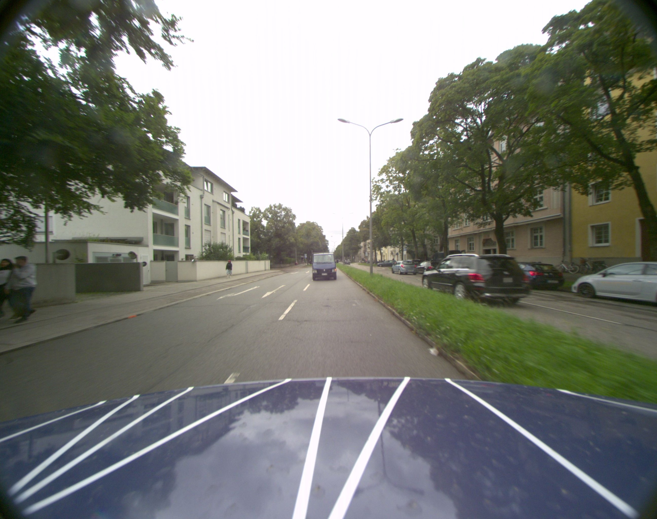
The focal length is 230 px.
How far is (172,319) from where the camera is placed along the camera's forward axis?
728 centimetres

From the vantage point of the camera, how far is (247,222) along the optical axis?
39.6 metres

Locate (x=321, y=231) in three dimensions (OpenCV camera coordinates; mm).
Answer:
(-2471, -9540, 71826)

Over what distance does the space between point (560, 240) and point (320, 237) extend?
195 ft

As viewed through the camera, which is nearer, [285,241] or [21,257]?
[21,257]

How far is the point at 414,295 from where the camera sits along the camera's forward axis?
722cm

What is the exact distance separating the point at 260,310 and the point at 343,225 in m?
37.0

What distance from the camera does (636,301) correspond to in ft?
25.0

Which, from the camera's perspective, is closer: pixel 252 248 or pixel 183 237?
pixel 183 237

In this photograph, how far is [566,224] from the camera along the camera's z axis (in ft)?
62.8

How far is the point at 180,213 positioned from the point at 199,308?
1625 cm

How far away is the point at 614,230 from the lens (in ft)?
52.0

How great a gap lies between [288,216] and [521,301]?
4801 cm

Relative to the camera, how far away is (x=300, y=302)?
360 inches

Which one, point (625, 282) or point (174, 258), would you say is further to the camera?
point (174, 258)

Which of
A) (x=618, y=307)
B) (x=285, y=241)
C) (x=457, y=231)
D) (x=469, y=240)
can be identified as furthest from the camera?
(x=285, y=241)

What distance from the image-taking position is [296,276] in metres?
24.1

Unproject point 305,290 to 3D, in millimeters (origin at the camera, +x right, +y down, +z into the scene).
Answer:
(-1339, 1576, 12640)

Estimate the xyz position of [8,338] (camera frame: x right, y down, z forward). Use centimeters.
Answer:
(-764, 181, 548)

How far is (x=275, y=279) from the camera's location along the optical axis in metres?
21.3

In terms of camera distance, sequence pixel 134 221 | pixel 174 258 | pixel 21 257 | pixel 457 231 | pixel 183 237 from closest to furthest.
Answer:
pixel 21 257, pixel 134 221, pixel 183 237, pixel 174 258, pixel 457 231

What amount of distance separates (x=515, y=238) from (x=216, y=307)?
95.8 ft

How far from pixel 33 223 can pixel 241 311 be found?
9941 mm
